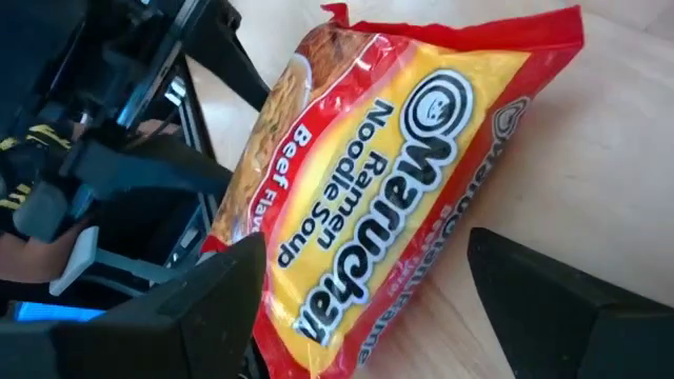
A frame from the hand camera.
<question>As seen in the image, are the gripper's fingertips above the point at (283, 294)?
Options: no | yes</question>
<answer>yes</answer>
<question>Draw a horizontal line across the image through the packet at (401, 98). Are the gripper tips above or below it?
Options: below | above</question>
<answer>below</answer>
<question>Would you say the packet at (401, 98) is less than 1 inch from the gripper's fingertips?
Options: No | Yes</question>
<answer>No</answer>
